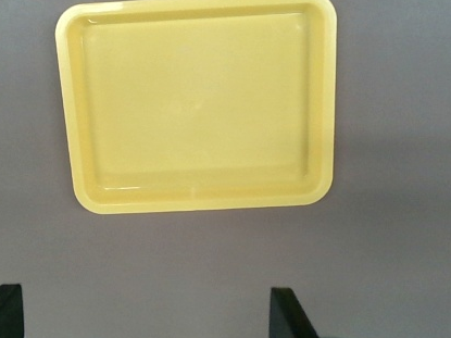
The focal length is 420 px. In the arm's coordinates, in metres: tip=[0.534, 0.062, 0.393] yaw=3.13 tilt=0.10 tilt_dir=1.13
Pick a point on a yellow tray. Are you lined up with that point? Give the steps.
Yellow tray: pixel (65, 98)
Spot straight below the gripper: (179, 126)
Offset right in the image ≈ -0.140 m
Offset up in the image ≈ 0.041 m
Image right, in the arm's axes = (cos(yaw), sin(yaw)) = (cos(3.13), sin(3.13)) = (-1.000, 0.012)
Image up, in the arm's axes = (-sin(yaw), cos(yaw)) = (-0.012, -1.000)
Move = offset right × image right + offset up × image up = -0.140 × (-1.000, 0.012) + 0.041 × (-0.012, -1.000) = (0.140, -0.043) m
Target = tip + move = (0.534, 0.062) + (0.140, -0.043) = (0.674, 0.019) m
Distance to move = √(0.140² + (-0.043)²) = 0.146 m
Lined up (within 0.02 m)? 0.146 ≥ 0.02, so no
